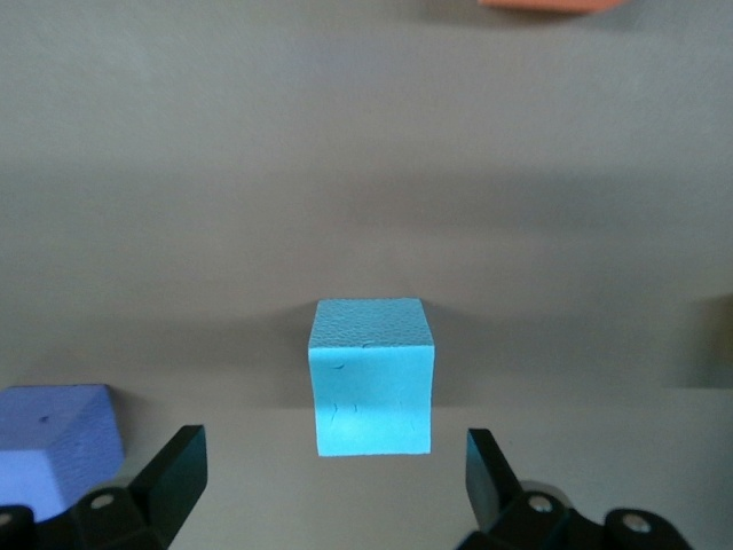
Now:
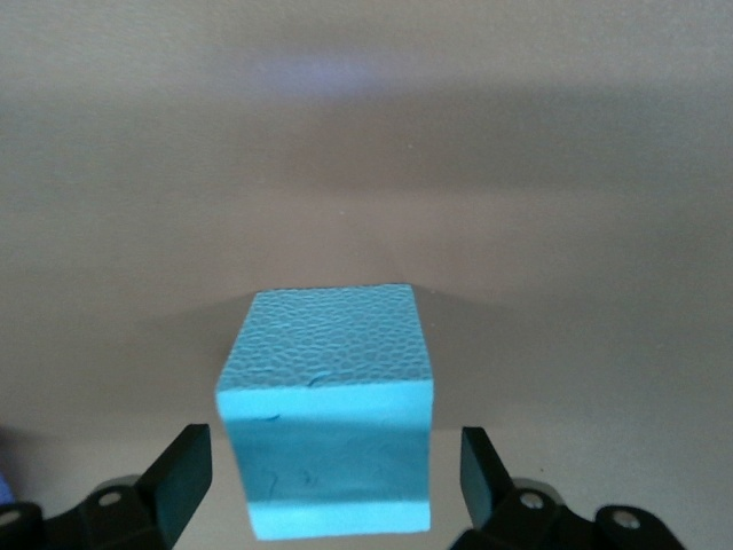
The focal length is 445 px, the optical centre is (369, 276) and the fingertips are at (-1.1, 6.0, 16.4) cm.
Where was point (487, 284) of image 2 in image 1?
[470, 300]
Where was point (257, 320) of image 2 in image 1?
[323, 315]
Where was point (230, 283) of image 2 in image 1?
[302, 294]
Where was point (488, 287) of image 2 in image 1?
[471, 302]
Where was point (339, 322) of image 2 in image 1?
[375, 317]
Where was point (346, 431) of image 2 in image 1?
[382, 377]
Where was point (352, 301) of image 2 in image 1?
[382, 307]
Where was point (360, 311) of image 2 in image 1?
[388, 312]
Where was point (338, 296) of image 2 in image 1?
[373, 303]
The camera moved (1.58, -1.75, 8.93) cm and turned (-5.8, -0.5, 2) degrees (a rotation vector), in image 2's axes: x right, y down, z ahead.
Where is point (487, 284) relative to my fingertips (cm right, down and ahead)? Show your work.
In image 1: (470, 300)
Lens distortion: small
Corrected for the turn = (470, 300) rotated by (5.8, 0.5, -2) degrees = (474, 251)
Disparity in y = 251 − 284 = -33 px
Pixels from centre = 251 − 276 = -25 px
Depth = (focal length × move down − pixels from centre × move ahead) / disparity = (445 × (-1.75) − (-25) × 8.93) / (-33) = (-778.75 − (-223.25)) / (-33) = -555.5 / (-33) = 16.8 cm
Right of the camera = (x − centre x) × depth / focal length = (487 − 369) × 16.8 / 445 = 4.5 cm
Down from the camera = (y − centre y) × depth / focal length = (284 − 276) × 16.8 / 445 = 0.3 cm
Offset = (right, down, depth) − fingertips = (4.5, 0.3, 16.8) − (-1.1, 6.0, 16.4) = (5.6, -5.7, 0.4) cm
Between the fingers? no
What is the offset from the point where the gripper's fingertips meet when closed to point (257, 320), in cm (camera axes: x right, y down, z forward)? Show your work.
In image 1: (323, 315)
Lens distortion: small
Corrected for the turn = (323, 315) rotated by (5.8, 0.5, -2) degrees = (328, 271)
Disparity in x = 328 − 257 = 71 px
Pixels from centre = 328 − 369 = -41 px
Depth = (focal length × move right − pixels from centre × move ahead) / disparity = (445 × 1.58 − (-41) × 8.93) / 71 = (703.1 − (-366.13)) / 71 = 1069.23 / 71 = 15.1 cm
Right of the camera = (x − centre x) × depth / focal length = (257 − 369) × 15.1 / 445 = -3.8 cm
Down from the camera = (y − centre y) × depth / focal length = (320 − 276) × 15.1 / 445 = 1.5 cm
Offset = (right, down, depth) − fingertips = (-3.8, 1.5, 15.1) − (-1.1, 6.0, 16.4) = (-2.7, -4.5, -1.3) cm
Between the fingers? no
